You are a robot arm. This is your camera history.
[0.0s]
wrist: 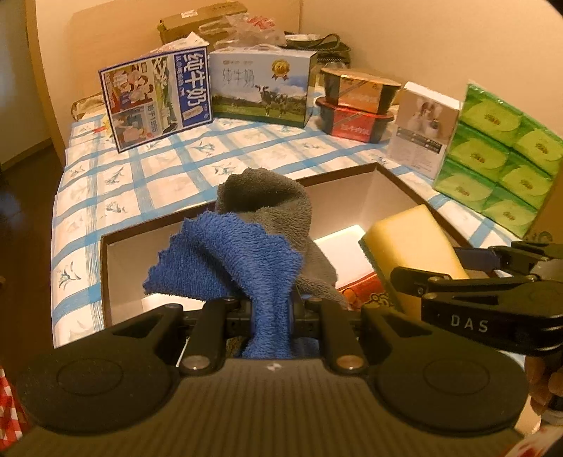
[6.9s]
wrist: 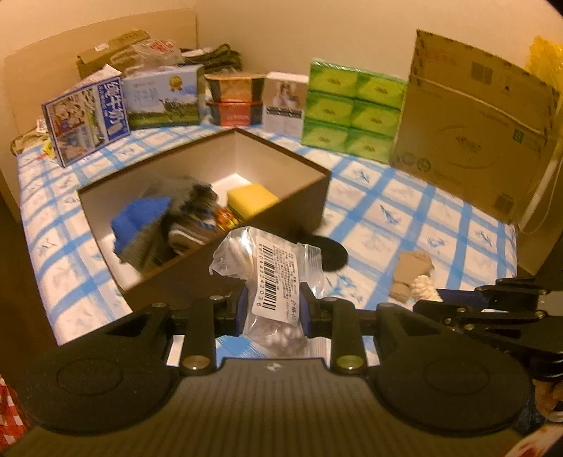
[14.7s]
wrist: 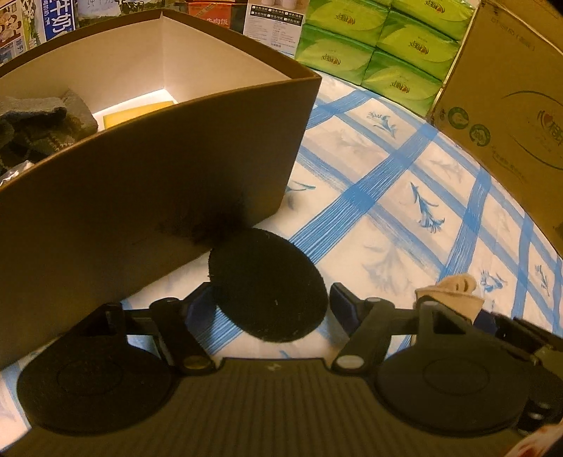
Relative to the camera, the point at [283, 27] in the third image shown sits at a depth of 40.2 cm.
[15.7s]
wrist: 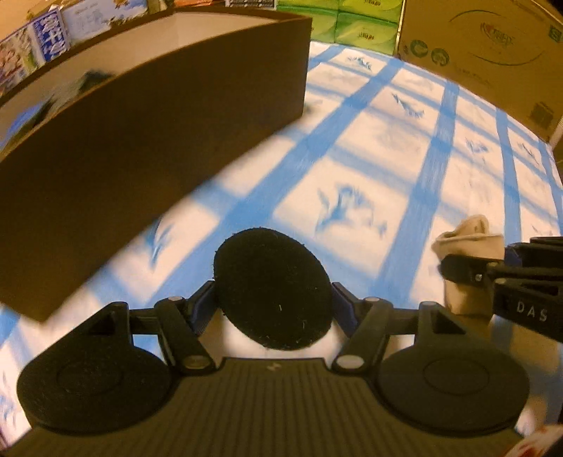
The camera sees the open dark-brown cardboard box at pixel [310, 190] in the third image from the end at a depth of 37.5 cm.
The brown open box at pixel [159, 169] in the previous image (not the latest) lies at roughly 9.7 cm from the camera.
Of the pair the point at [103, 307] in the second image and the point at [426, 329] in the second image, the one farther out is the point at [103, 307] in the second image.
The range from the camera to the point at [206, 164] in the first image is 52.1 cm.
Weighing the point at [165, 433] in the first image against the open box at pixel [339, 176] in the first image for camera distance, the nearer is the point at [165, 433] in the first image.
